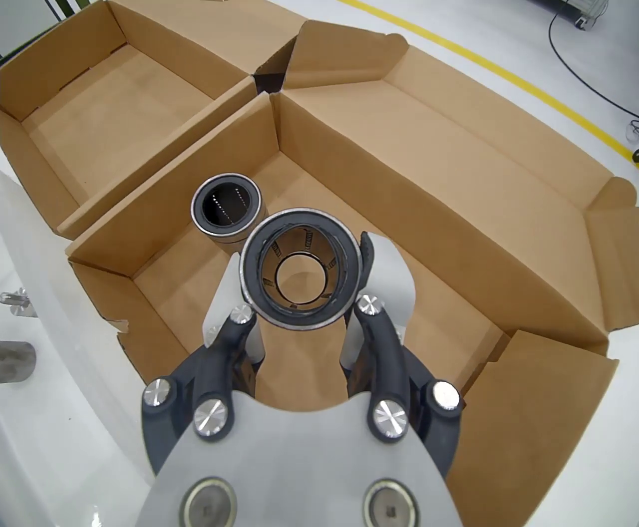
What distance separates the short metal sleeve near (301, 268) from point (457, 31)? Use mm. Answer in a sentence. The segment joining the short metal sleeve near (301, 268) and point (457, 31) has a length of 2018 mm.
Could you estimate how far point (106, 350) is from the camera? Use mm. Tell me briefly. The camera is separated from point (106, 350) by 210 mm.
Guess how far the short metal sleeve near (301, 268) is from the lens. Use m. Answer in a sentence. The short metal sleeve near (301, 268) lies at roughly 0.226 m from the camera.
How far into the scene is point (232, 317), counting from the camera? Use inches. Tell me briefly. The distance from the camera to point (232, 317) is 3.5 in.
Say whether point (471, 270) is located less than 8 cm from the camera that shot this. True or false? false
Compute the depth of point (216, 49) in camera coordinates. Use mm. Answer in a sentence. In this image, the depth of point (216, 49) is roughly 235 mm.
